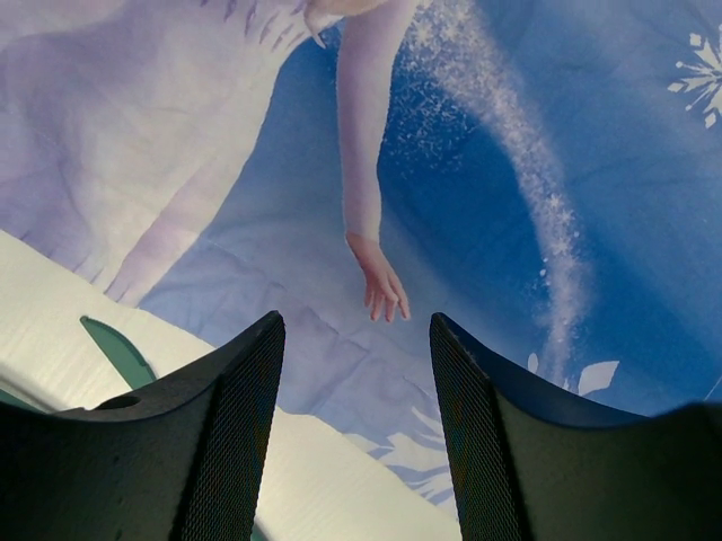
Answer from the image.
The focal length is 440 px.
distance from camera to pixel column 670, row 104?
185 millimeters
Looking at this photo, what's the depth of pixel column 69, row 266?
208 millimeters
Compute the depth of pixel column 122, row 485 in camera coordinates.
56 millimeters
